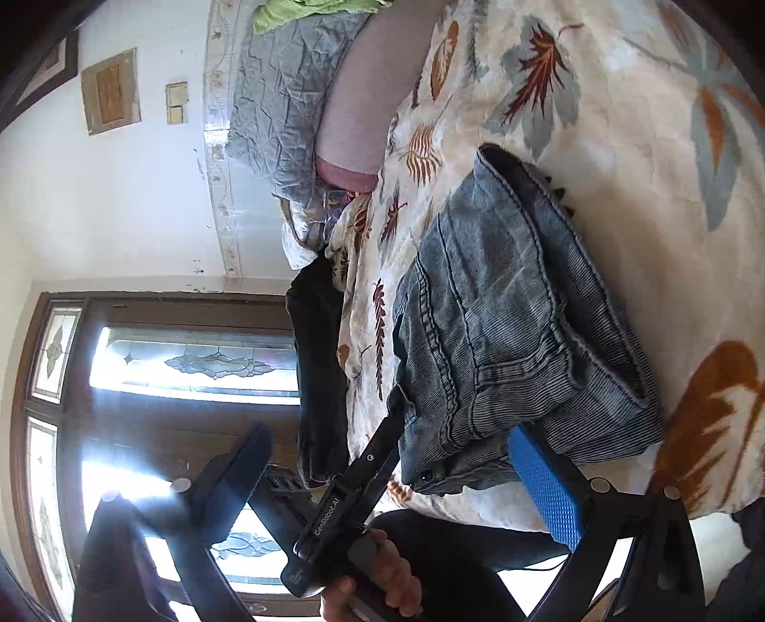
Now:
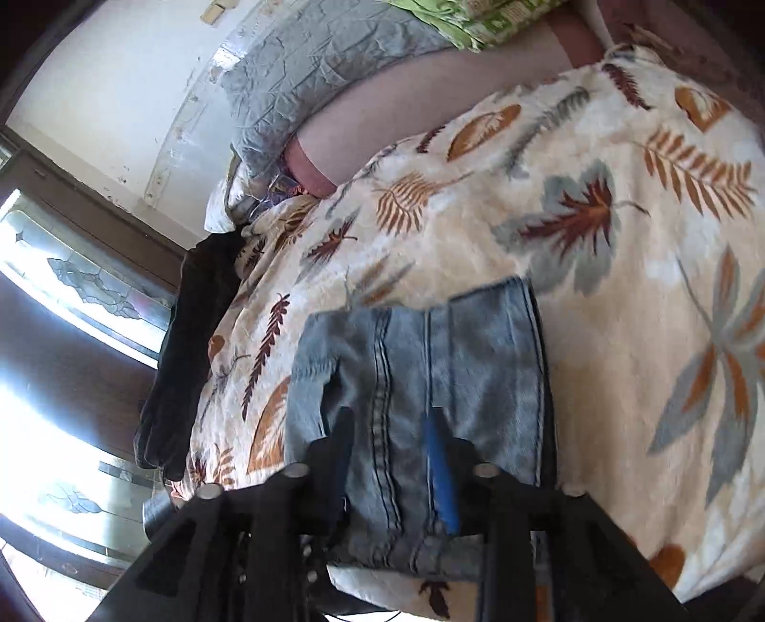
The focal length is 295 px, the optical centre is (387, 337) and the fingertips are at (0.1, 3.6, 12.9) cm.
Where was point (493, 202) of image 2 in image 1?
[475, 105]
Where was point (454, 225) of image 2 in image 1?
[455, 142]
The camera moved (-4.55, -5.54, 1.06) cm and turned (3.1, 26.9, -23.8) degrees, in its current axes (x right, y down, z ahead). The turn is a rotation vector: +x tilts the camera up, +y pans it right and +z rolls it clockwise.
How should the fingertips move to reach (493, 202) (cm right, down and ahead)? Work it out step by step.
In image 1: (475, 105)
Lens distortion: too large to triangulate
Depth ≈ 26.3 cm
Right of the camera ≈ 10.7 cm
Down from the camera ≈ -13.8 cm
Offset = (right, down, depth) − fingertips = (10.7, -13.8, 26.3) − (0.1, 3.6, 12.9) = (10.6, -17.4, 13.4) cm
Between the fingers? no
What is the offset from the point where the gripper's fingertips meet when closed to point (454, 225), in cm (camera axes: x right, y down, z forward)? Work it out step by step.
In image 1: (455, 142)
Lens distortion: too large to triangulate
Depth ≈ 27.4 cm
Right of the camera ≈ 6.6 cm
Down from the camera ≈ -11.3 cm
Offset = (right, down, depth) − fingertips = (6.6, -11.3, 27.4) − (0.1, 3.6, 12.9) = (6.5, -14.9, 14.5) cm
Between the fingers? no
